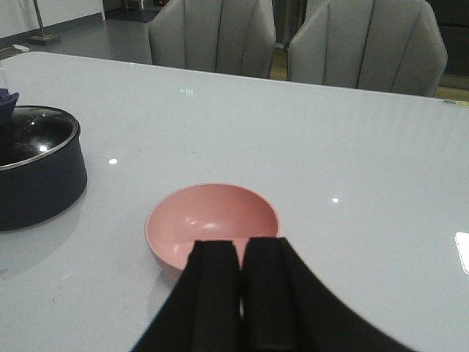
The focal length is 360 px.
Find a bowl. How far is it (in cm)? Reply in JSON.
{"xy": [206, 212], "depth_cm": 41.0}
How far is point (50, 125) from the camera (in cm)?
47.9
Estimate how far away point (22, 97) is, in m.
0.771
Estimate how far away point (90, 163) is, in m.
0.553
